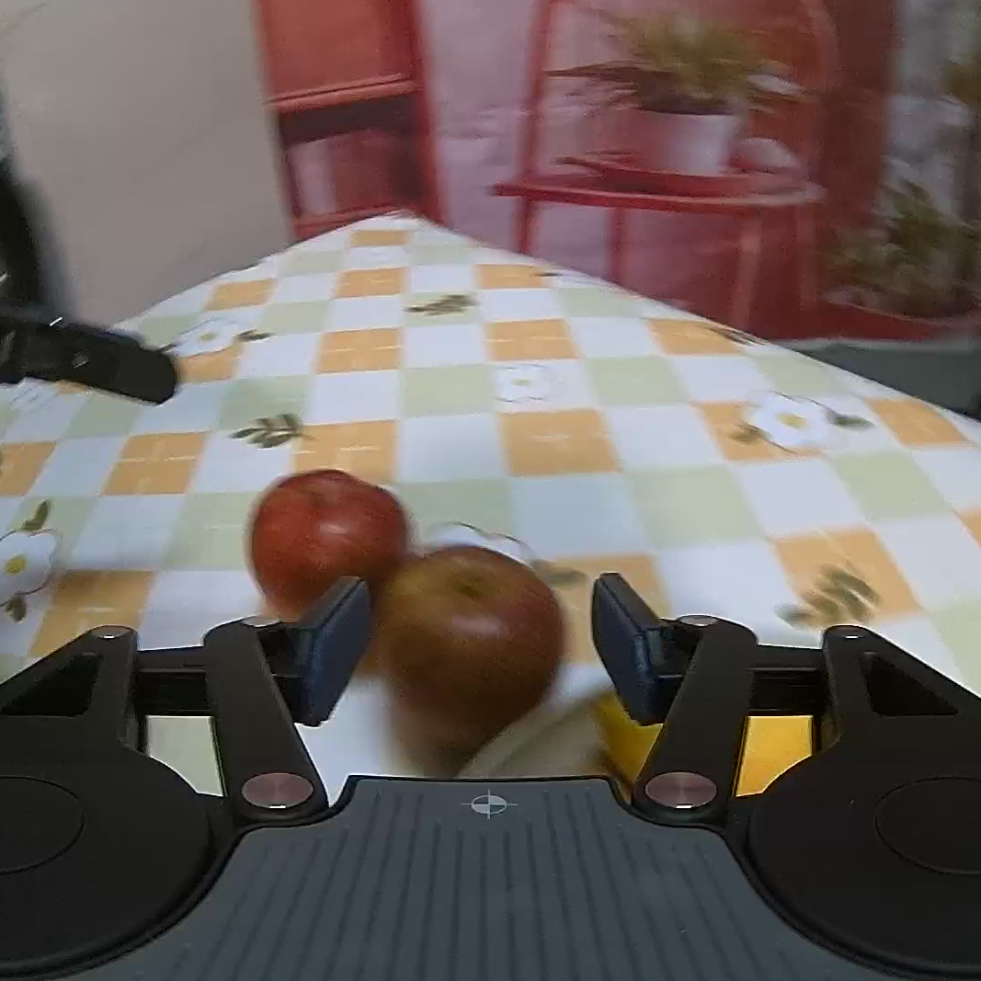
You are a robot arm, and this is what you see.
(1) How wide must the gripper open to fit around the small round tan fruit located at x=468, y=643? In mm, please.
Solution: 57 mm.
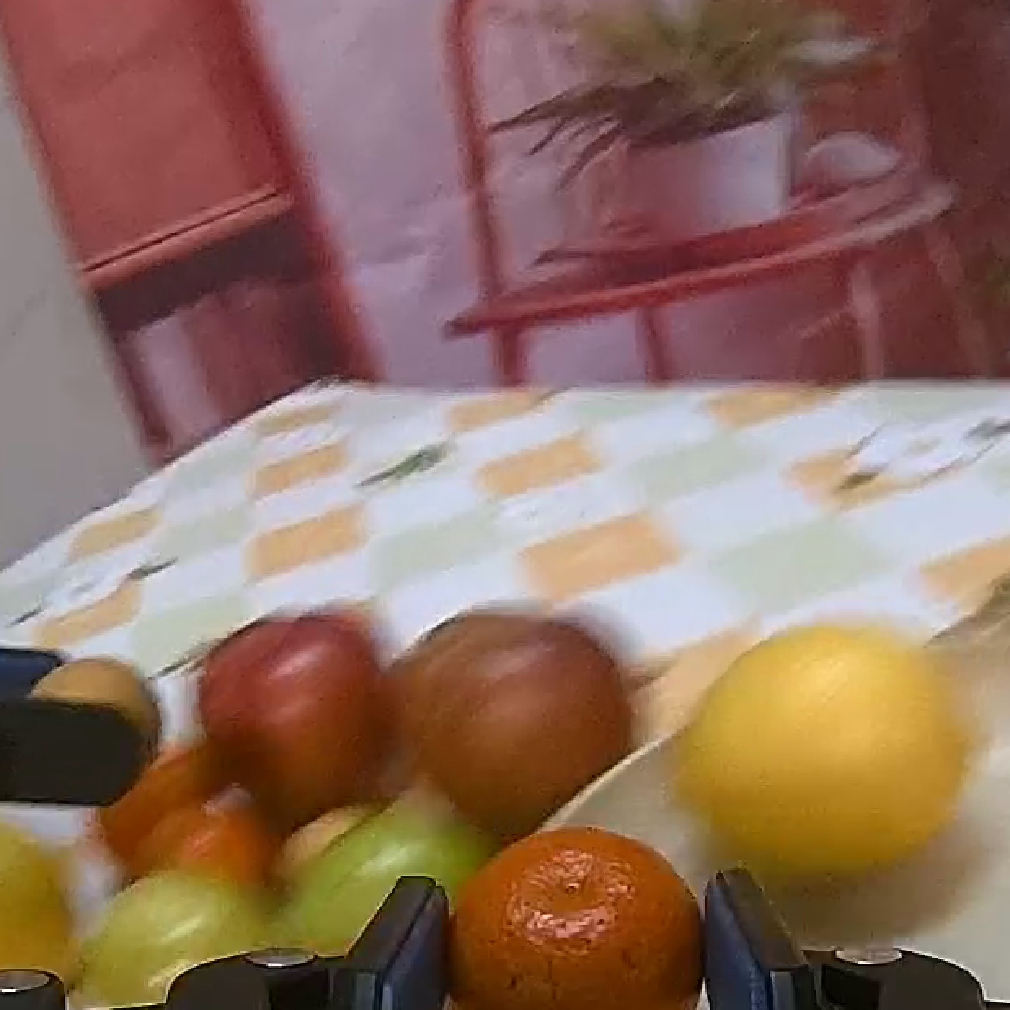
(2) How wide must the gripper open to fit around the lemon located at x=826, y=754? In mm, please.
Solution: 59 mm.
